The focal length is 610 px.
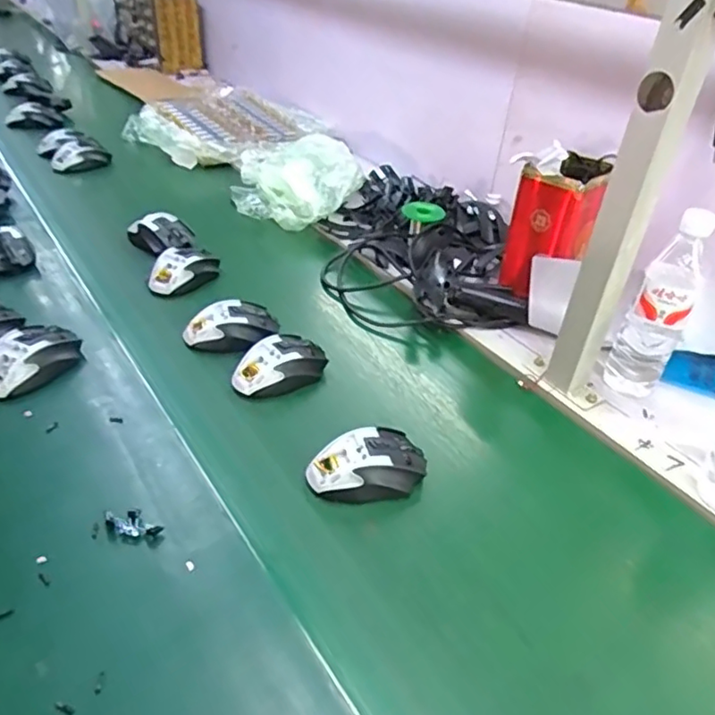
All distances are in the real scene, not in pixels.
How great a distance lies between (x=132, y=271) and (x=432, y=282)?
0.43 meters

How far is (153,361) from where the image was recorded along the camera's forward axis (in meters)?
0.75

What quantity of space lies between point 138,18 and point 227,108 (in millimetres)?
499

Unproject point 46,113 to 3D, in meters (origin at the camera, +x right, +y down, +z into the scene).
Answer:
(-0.696, -0.547, 1.362)

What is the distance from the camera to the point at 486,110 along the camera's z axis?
1600 mm

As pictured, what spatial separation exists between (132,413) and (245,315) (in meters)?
0.19

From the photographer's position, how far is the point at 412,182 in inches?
47.79

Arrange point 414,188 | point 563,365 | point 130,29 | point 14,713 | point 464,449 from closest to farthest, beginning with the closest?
point 14,713, point 464,449, point 563,365, point 414,188, point 130,29

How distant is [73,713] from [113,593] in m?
0.09

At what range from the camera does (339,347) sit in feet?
2.58

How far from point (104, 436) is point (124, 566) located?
15.4cm

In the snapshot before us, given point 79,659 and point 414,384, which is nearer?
point 79,659

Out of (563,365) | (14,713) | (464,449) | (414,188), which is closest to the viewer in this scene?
(14,713)

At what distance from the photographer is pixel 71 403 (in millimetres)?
643

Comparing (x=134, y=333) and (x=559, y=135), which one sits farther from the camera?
(x=559, y=135)

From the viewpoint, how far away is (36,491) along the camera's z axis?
1.814 ft

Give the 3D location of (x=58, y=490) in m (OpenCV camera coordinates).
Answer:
(-0.273, 0.121, 0.554)

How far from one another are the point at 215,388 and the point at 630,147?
505 millimetres

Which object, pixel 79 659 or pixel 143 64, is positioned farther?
pixel 143 64

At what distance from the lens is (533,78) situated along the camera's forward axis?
0.95 m

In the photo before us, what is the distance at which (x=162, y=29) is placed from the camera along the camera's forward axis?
1.77 m

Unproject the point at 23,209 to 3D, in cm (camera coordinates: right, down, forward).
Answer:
(-55.2, -24.4, 100.5)

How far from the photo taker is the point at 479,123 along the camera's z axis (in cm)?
163.0
